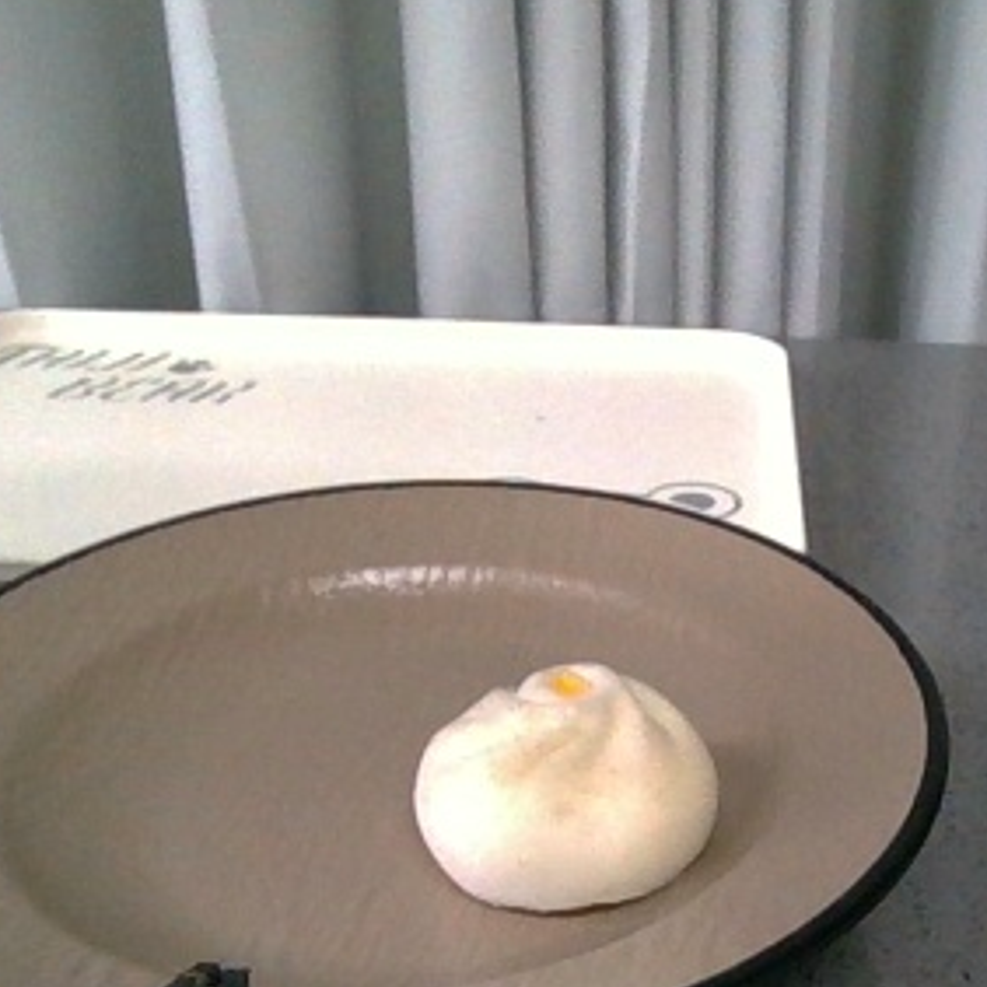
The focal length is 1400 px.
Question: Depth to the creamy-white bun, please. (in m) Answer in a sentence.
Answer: Its depth is about 0.255 m.

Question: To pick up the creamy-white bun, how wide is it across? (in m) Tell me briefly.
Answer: 0.056 m, roughly.

